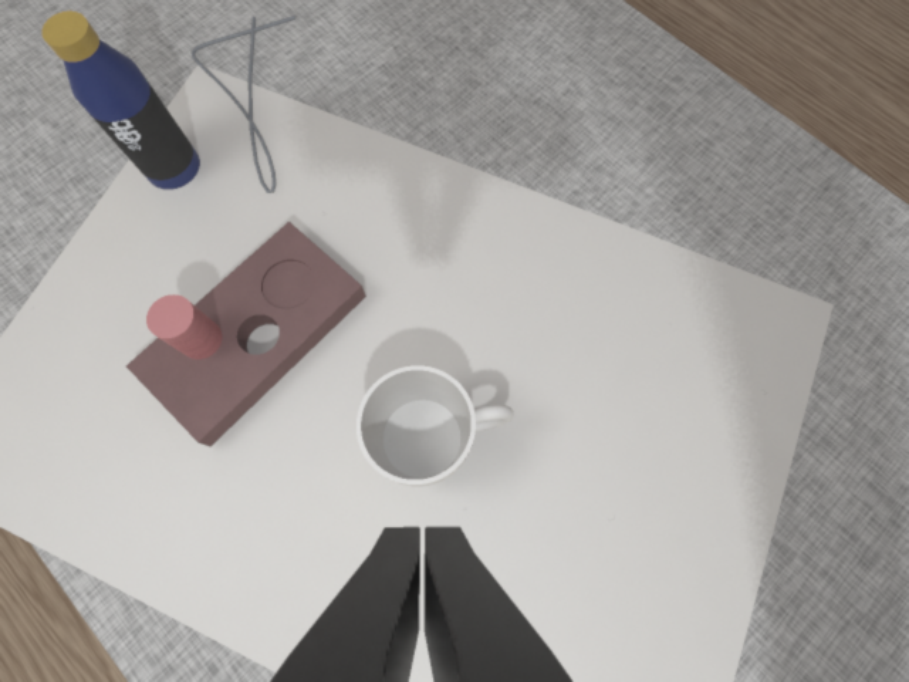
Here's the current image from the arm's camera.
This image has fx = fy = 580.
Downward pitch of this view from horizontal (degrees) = 72
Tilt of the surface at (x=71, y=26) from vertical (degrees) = 90
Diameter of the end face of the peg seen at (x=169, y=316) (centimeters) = 3
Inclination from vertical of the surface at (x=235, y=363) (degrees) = 90
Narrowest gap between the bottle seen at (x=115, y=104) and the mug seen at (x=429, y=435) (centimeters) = 27
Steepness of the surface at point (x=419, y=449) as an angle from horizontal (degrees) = 0
